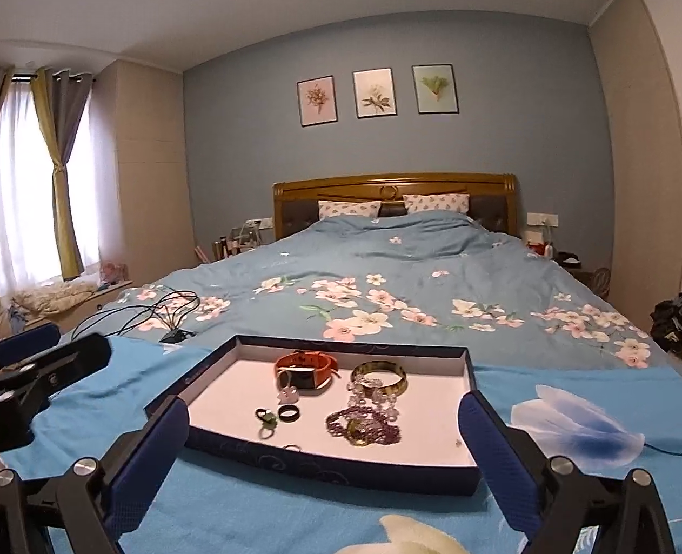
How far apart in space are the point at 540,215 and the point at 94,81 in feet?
12.34

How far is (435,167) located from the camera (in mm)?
2214

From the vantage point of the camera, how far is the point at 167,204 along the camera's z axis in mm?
2593

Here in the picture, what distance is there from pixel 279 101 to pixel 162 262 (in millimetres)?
1677

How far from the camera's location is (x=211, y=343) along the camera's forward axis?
2.015 ft

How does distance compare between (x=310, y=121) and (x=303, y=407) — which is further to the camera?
(x=310, y=121)

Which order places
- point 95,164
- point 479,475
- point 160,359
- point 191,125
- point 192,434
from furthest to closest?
point 191,125
point 95,164
point 160,359
point 192,434
point 479,475

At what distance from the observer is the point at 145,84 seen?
2165 millimetres

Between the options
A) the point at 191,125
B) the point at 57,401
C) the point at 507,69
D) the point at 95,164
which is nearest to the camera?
the point at 57,401

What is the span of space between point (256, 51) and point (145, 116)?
110.4 centimetres

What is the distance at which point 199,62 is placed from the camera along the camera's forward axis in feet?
8.13

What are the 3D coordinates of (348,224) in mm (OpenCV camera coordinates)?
(47, -331, 2083)

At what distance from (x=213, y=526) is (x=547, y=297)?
1.02 meters

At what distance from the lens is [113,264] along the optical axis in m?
2.25

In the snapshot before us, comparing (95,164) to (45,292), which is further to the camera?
(95,164)

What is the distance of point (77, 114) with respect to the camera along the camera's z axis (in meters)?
1.81

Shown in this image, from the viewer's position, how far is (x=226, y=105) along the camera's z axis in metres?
2.54

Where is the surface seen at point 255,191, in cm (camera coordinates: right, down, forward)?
(-70.1, -72.3, 265.8)

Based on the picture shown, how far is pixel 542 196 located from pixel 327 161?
1613 mm

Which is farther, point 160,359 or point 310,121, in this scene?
point 310,121

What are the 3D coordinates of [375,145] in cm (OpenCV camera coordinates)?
(26.2, -96.9, 229.7)

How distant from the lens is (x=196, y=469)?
224mm

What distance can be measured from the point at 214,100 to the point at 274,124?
70.6 cm
